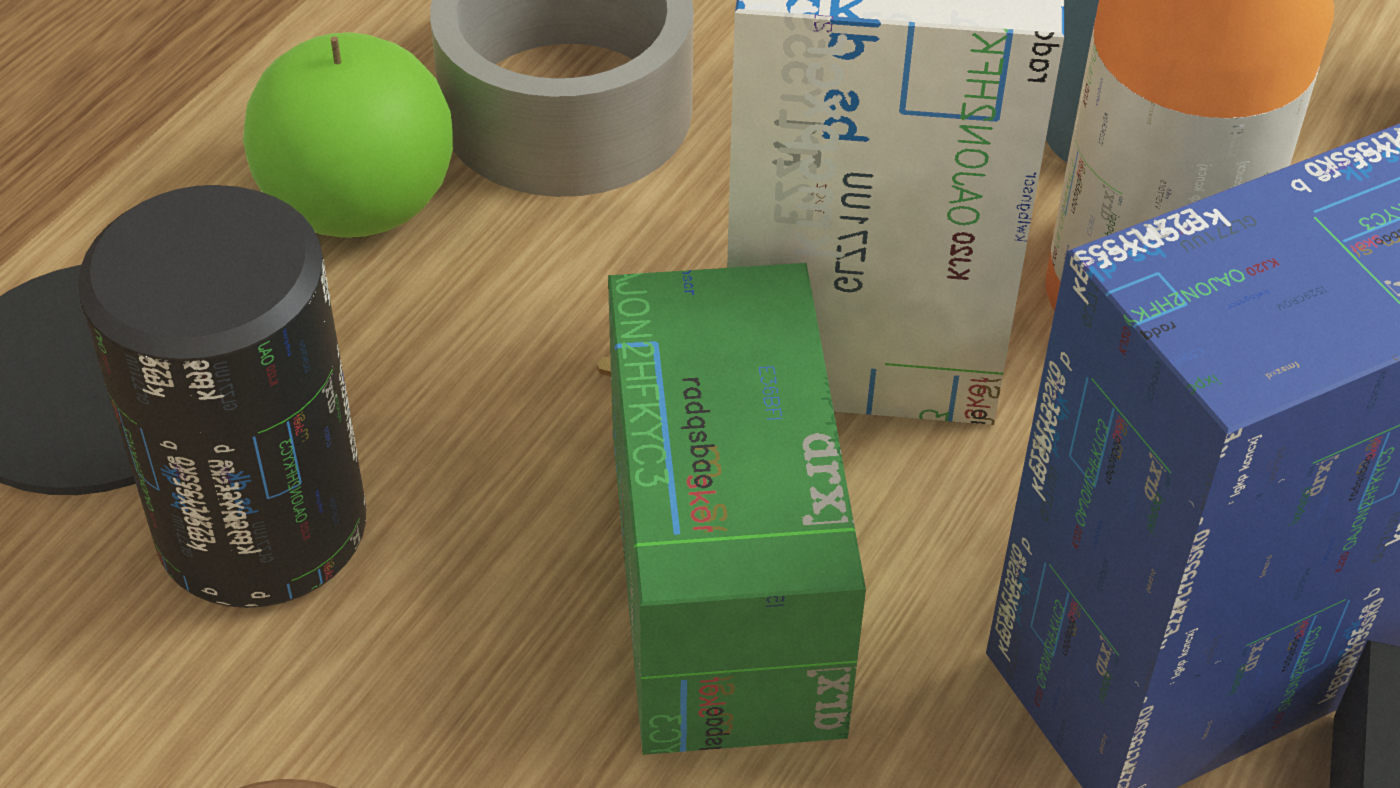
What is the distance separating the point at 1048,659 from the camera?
605mm

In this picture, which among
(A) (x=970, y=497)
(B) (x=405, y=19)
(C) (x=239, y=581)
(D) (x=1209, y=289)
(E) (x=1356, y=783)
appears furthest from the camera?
(B) (x=405, y=19)

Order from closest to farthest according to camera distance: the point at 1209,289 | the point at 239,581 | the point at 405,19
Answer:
1. the point at 1209,289
2. the point at 239,581
3. the point at 405,19

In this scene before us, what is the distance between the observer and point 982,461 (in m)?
0.695

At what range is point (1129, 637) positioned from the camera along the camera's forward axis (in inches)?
21.85

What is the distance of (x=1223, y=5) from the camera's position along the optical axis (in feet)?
2.032

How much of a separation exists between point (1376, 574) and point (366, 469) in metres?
0.313

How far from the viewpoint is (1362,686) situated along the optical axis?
59.5 centimetres

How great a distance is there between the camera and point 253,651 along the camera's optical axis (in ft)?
2.111

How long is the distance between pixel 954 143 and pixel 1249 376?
0.152 m

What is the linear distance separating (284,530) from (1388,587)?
31.4 centimetres

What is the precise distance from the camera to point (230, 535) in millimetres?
621

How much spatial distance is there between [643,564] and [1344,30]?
0.424 metres

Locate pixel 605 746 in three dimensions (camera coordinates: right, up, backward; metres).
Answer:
(-0.028, -0.103, -0.623)

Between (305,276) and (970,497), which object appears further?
(970,497)

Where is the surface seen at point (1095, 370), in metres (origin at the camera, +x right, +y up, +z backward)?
(0.097, 0.006, -0.522)

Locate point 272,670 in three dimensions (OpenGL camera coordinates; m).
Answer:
(-0.128, -0.083, -0.639)

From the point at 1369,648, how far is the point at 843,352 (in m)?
0.186

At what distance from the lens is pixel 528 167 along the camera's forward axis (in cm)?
76.4

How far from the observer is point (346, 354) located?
722 mm

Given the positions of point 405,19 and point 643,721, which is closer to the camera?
point 643,721

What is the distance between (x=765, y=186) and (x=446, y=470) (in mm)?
145
